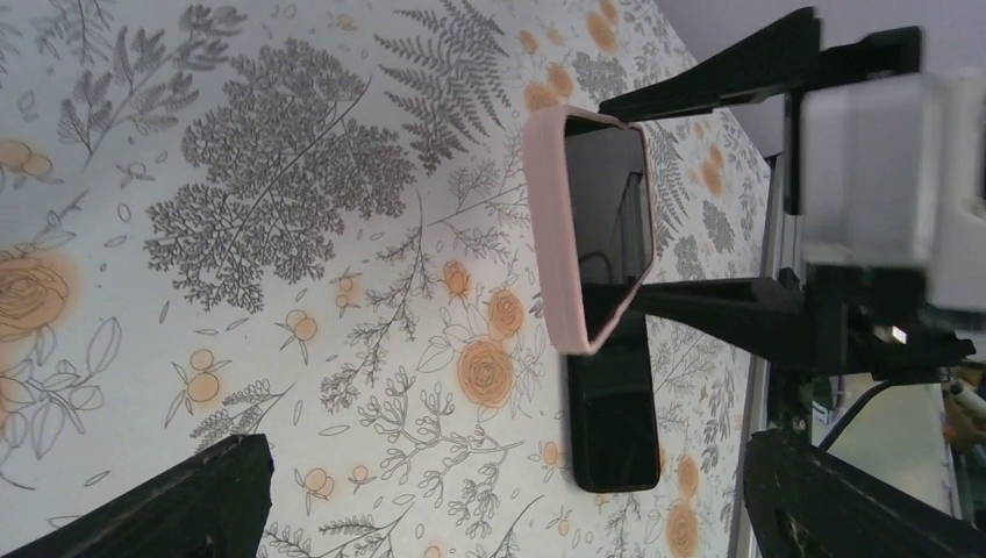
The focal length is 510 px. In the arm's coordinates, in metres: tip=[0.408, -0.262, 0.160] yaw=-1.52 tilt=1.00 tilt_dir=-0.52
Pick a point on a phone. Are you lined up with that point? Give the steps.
Phone: pixel (611, 383)
Going straight down, the gripper lands at: (272, 460)
Error right in the image ≈ 0.206 m
Error up in the image ≈ 0.048 m
Image right, in the arm's axes = (cos(yaw), sin(yaw)) = (cos(-1.52), sin(-1.52)) = (0.051, -0.999)
Image up, in the arm's axes = (-sin(yaw), cos(yaw)) = (0.999, 0.051)
Move = error right * image right + error up * image up = 0.206 * (0.051, -0.999) + 0.048 * (0.999, 0.051) = (0.058, -0.203) m
Target = tip + move = (0.408, -0.262) + (0.058, -0.203) = (0.466, -0.465) m
Length of the move = sqrt(0.058^2 + (-0.203)^2) = 0.211 m
Lined up (within 0.02 m)? 0.211 >= 0.02, so no
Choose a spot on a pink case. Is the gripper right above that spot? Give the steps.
Pink case: pixel (542, 144)
Going straight down, the gripper lands at: (272, 460)
Error right in the image ≈ 0.022 m
Error up in the image ≈ 0.084 m
Image right, in the arm's axes = (cos(yaw), sin(yaw)) = (cos(-1.52), sin(-1.52)) = (0.051, -0.999)
Image up, in the arm's axes = (-sin(yaw), cos(yaw)) = (0.999, 0.051)
Move = error right * image right + error up * image up = 0.022 * (0.051, -0.999) + 0.084 * (0.999, 0.051) = (0.085, -0.018) m
Target = tip + move = (0.408, -0.262) + (0.085, -0.018) = (0.493, -0.280) m
Length of the move = sqrt(0.085^2 + (-0.018)^2) = 0.087 m
Lined up (within 0.02 m)? 0.087 >= 0.02, so no
